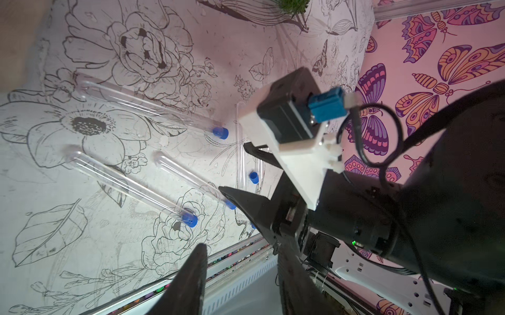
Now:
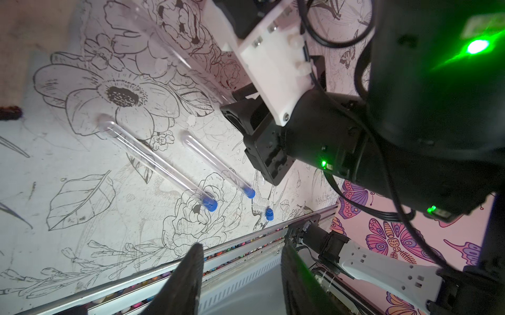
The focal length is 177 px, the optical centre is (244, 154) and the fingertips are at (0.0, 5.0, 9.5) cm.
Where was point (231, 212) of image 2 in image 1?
[214, 225]
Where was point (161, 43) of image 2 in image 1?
[126, 71]
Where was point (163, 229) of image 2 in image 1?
[142, 250]
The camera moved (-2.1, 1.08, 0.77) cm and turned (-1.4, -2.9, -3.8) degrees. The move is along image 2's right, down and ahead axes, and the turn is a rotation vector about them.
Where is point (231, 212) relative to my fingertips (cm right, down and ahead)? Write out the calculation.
Same point in image 1: (214, 225)
Lens distortion: small
Without the rotation = (214, 225) rotated by (1.4, 2.9, 3.8) degrees = (219, 218)
Disparity in x = 219 − 231 = -12 px
Pixels from centre = 219 − 244 = -25 px
Depth = (focal length × move right − pixels from centre × move ahead) ÷ disparity = (177 × (-2.1) − (-25) × 0.77) ÷ (-12) = (-371.7 − (-19.25)) ÷ (-12) = -352.45 ÷ (-12) = 29.4 cm
Right of the camera ≈ -2.1 cm
Down from the camera ≈ 9.1 cm
Offset = (right, down, depth) − fingertips = (-2.1, 9.1, 29.4) − (0.0, 5.0, 9.5) = (-2.1, 4.1, 19.9) cm
Between the fingers? no
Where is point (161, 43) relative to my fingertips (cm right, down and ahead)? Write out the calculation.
Same point in image 1: (126, 71)
Lens distortion: small
Without the rotation = (126, 71) rotated by (1.4, 2.9, 3.8) degrees = (143, 61)
Disparity in x = 143 − 161 = -18 px
Pixels from centre = 143 − 244 = -101 px
Depth = (focal length × move right − pixels from centre × move ahead) ÷ disparity = (177 × (-2.1) − (-101) × 0.77) ÷ (-18) = (-371.7 − (-77.77)) ÷ (-18) = -293.93 ÷ (-18) = 16.3 cm
Right of the camera ≈ -7.6 cm
Down from the camera ≈ -9.6 cm
Offset = (right, down, depth) − fingertips = (-7.6, -9.6, 16.3) − (0.0, 5.0, 9.5) = (-7.6, -14.6, 6.8) cm
Between the fingers? no
